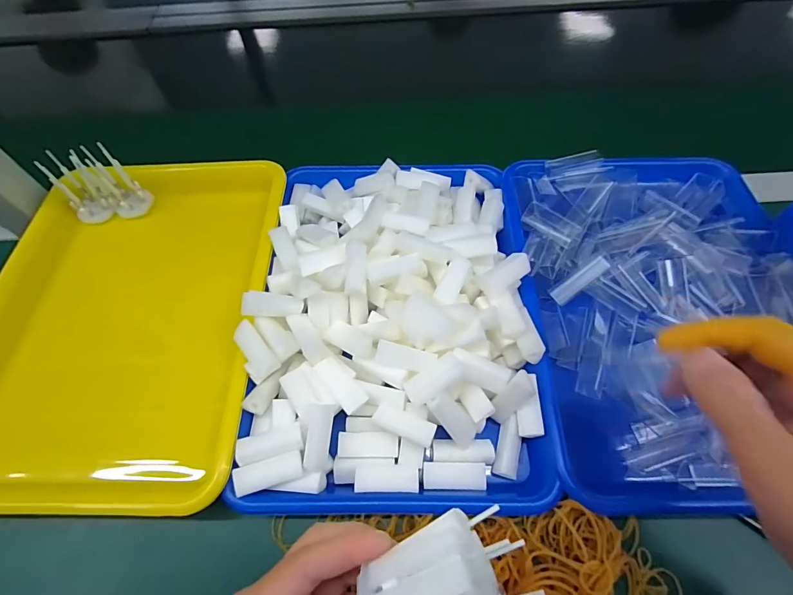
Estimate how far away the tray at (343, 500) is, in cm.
33.3
